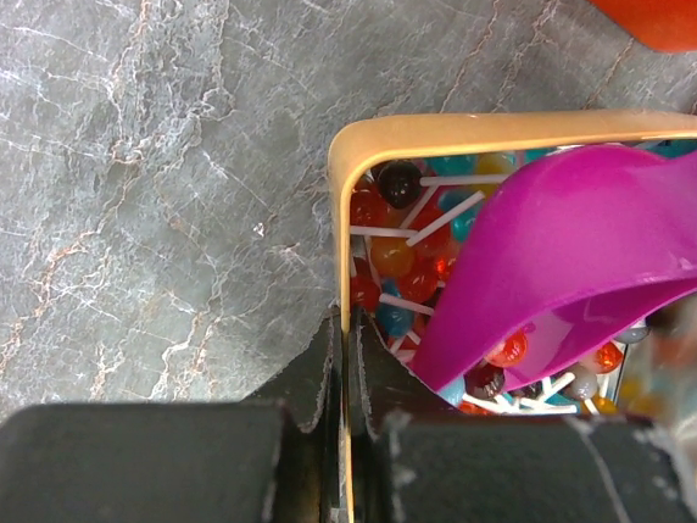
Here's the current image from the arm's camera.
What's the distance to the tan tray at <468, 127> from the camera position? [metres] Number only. 0.130
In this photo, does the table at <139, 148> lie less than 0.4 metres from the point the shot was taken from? yes
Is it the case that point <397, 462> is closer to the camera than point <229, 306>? yes
